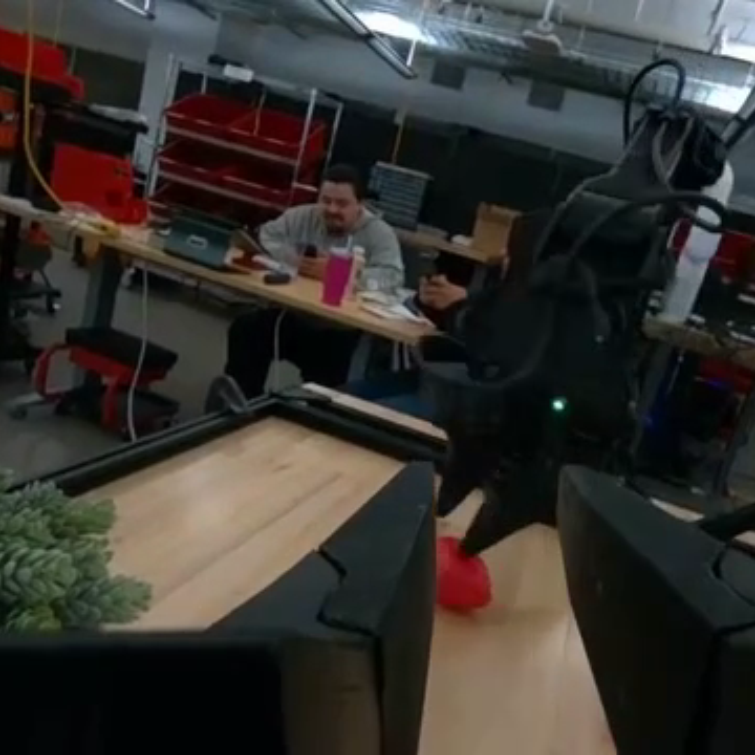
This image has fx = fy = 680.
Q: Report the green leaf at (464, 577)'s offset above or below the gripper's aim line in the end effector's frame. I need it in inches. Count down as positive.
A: 10
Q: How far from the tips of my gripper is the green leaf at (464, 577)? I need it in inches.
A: 17
